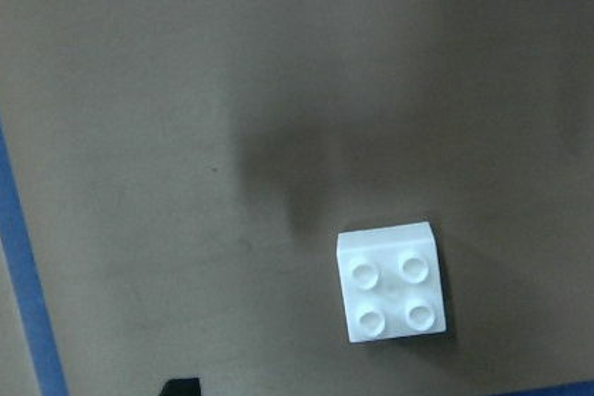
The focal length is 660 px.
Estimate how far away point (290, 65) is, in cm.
20.9
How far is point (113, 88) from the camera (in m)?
0.211
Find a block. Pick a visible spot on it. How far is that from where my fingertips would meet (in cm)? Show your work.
Where the fingertips would meet: at (405, 384), depth ~ 16.0 cm
Block: at (389, 275), depth ~ 20.8 cm
Forward = object depth - fingertip depth = 20.8 - 16.0 = 4.8 cm
Right of the fingertips ~ -0.1 cm
Down from the fingertips ~ -1.8 cm
Total distance = sqrt(forward**2 + right**2 + down**2) = sqrt(4.8**2 + (-0.1)**2 + (-1.8)**2) = 5.1 cm
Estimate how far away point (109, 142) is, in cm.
21.4
